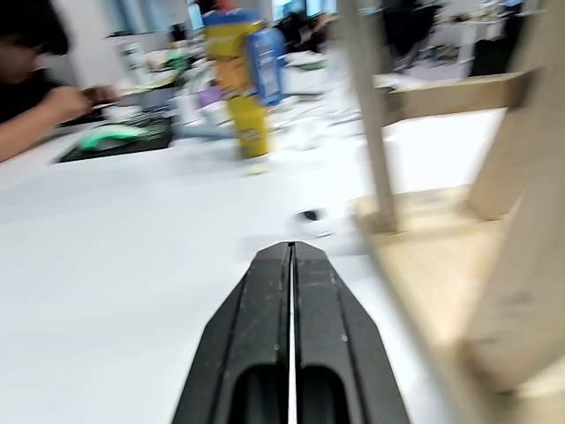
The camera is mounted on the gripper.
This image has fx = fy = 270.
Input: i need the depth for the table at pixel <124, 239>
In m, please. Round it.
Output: 0.31 metres
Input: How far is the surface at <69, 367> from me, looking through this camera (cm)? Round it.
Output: 19 centimetres
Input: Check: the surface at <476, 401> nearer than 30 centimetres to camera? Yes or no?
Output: yes
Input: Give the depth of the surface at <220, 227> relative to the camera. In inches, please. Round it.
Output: 12 inches
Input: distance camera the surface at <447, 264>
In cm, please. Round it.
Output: 22 centimetres
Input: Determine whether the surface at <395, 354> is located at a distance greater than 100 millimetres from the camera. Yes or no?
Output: yes
